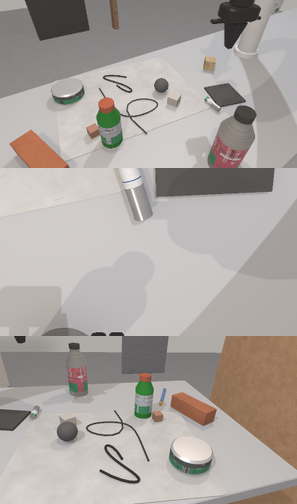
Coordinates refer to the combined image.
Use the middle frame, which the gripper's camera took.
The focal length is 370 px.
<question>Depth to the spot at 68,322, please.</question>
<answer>I'd say 12.7 in.</answer>
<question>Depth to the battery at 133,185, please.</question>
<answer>I'd say 10.1 in.</answer>
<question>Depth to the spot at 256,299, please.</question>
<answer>I'd say 12.6 in.</answer>
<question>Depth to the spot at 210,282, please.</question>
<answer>I'd say 12.2 in.</answer>
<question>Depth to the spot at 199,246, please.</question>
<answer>I'd say 11.6 in.</answer>
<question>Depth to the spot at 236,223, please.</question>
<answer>I'd say 11.4 in.</answer>
